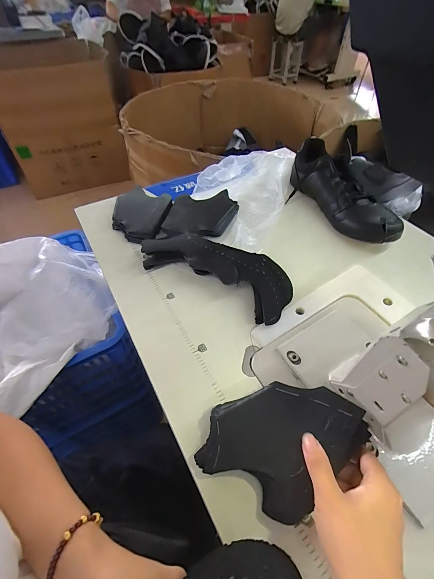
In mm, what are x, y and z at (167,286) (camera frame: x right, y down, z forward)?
(-76, -4, 429)

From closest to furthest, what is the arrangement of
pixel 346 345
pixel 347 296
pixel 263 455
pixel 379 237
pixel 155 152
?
pixel 263 455, pixel 346 345, pixel 347 296, pixel 379 237, pixel 155 152

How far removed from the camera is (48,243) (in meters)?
0.63

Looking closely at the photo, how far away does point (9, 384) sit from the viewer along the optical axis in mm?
452

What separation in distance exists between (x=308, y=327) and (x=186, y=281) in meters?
0.19

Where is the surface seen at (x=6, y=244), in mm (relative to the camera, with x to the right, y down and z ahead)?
(-472, -101, 628)

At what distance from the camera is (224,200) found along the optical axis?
53.8 centimetres

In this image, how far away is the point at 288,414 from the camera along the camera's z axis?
0.28m

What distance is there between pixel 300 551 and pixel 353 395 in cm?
14.1

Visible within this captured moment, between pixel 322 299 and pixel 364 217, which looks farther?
pixel 364 217

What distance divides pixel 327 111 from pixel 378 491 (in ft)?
4.42

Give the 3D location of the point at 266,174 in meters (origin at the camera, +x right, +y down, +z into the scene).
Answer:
(0.107, -0.253, 0.615)

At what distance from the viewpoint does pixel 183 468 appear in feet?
1.32

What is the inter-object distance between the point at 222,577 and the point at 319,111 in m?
1.43

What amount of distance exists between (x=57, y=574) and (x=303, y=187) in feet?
1.97

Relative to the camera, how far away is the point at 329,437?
26.1cm

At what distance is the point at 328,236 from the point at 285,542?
1.443ft

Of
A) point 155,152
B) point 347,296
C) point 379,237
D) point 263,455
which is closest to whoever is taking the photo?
point 263,455

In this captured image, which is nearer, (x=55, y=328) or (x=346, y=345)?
(x=346, y=345)

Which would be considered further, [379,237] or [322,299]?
[379,237]

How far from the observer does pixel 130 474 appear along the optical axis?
15.18 inches

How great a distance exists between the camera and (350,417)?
266mm

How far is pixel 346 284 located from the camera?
1.317 feet
